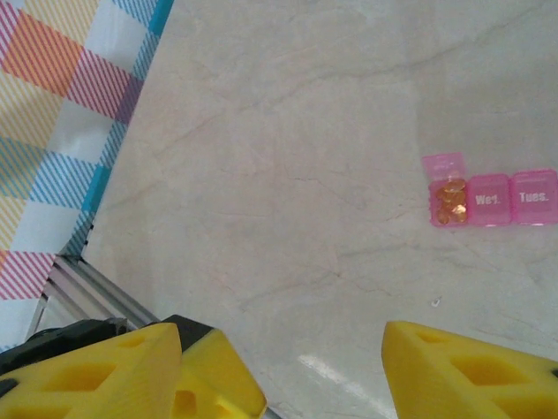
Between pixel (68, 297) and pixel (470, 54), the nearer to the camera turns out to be pixel (470, 54).
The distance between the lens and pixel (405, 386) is 7.9 centimeters.
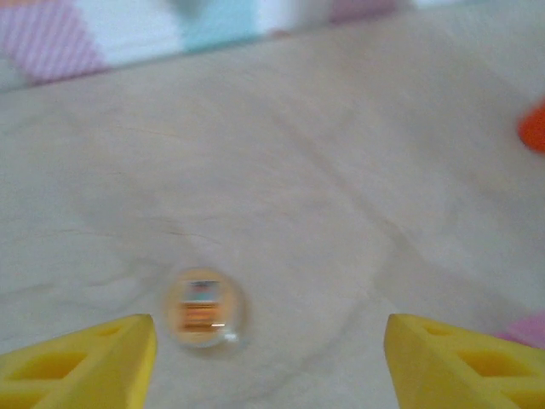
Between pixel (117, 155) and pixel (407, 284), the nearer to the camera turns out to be pixel (407, 284).
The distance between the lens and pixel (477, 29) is 39.9 centimeters.
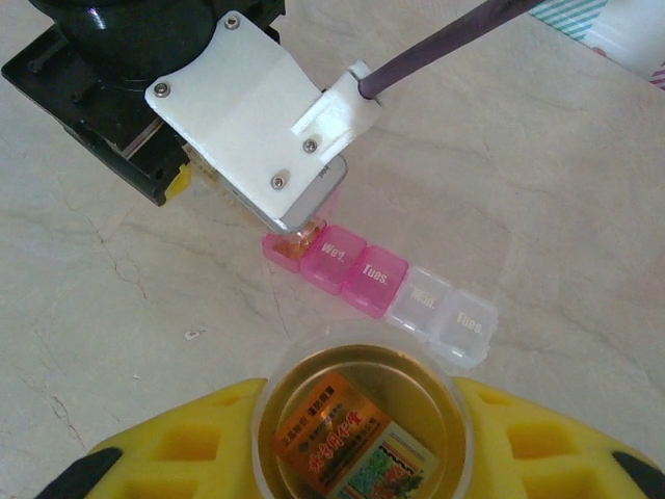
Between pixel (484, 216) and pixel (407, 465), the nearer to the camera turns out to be pixel (407, 465).
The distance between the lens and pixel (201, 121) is 15.1 centimeters.
